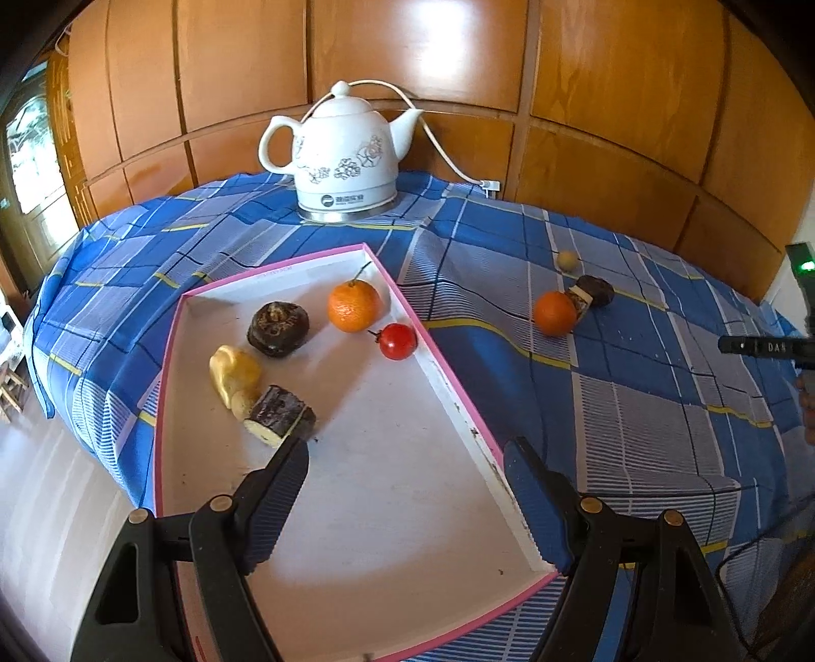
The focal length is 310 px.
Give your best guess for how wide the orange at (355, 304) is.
41 millimetres
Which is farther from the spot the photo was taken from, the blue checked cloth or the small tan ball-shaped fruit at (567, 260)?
the small tan ball-shaped fruit
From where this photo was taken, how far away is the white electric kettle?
323 millimetres
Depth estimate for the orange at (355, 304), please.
224 millimetres
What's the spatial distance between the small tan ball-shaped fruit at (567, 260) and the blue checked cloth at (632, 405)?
196 millimetres
